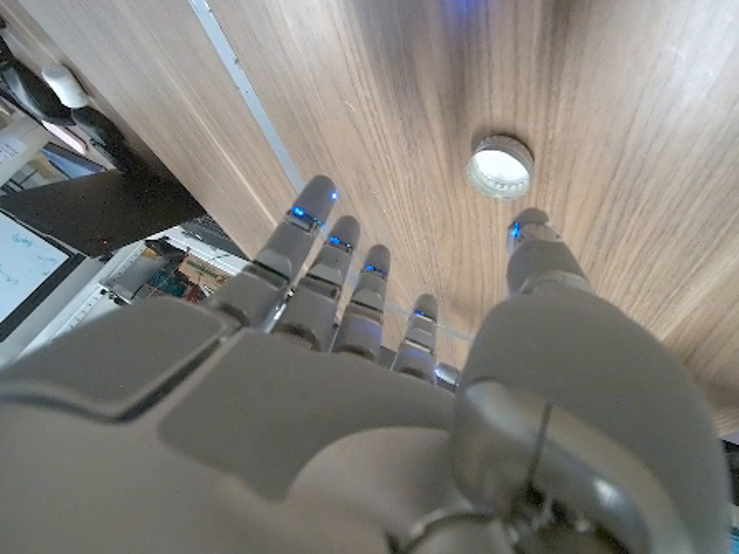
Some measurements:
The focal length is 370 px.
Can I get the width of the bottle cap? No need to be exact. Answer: 4 cm, roughly.
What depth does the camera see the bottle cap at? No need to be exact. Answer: About 22 cm.
